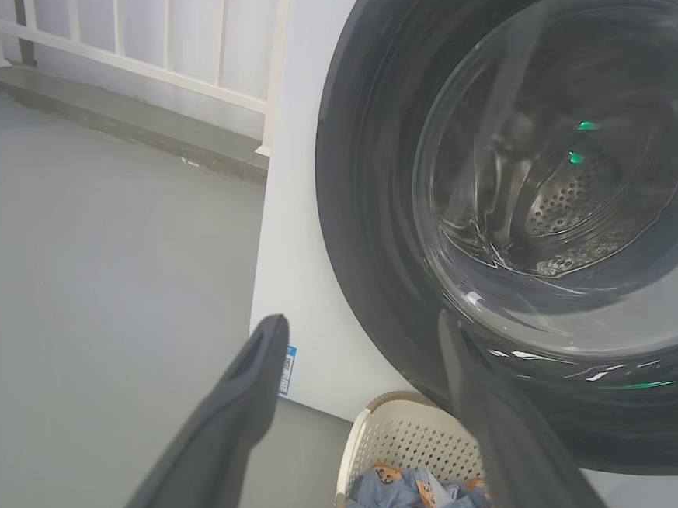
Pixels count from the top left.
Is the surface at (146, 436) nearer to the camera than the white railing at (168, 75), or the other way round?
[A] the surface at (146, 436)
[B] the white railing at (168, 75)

[A] the surface at (146, 436)

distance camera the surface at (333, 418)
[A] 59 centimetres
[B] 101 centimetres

[A] 59 centimetres

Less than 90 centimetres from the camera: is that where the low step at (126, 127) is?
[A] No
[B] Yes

[A] No

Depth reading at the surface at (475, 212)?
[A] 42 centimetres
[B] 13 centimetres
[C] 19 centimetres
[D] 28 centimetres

[A] 42 centimetres

